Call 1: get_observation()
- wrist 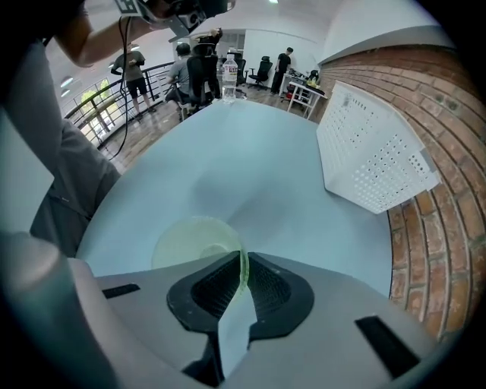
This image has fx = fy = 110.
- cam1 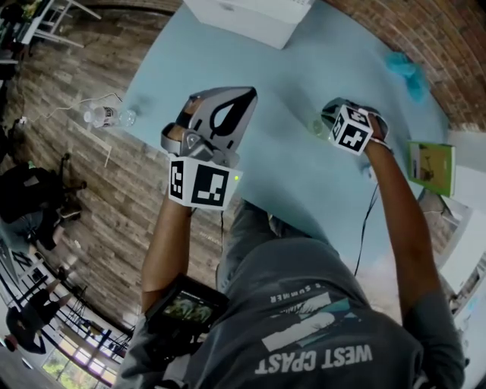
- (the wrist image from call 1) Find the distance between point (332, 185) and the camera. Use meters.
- 0.230 meters
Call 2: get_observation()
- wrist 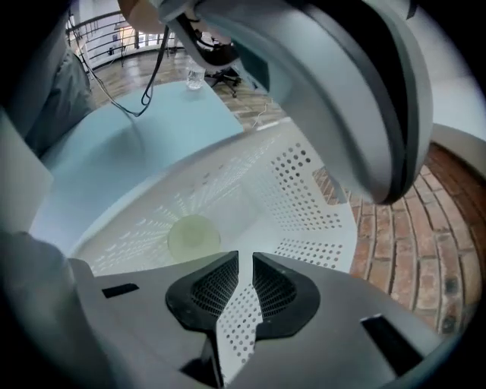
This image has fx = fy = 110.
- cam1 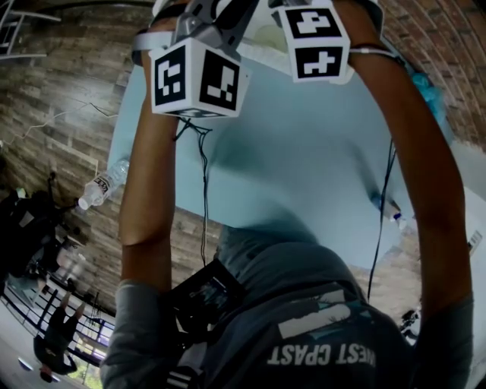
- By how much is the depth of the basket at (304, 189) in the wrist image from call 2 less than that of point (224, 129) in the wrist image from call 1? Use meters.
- 0.110 meters
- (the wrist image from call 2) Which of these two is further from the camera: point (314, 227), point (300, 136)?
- Point (314, 227)
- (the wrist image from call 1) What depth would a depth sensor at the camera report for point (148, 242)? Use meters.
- 0.158 meters
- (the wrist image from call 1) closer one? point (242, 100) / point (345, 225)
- Point (345, 225)
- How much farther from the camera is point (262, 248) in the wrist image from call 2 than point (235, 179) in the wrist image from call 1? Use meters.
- 0.063 meters
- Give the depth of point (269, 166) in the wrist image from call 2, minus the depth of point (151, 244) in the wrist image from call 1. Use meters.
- 0.079 meters
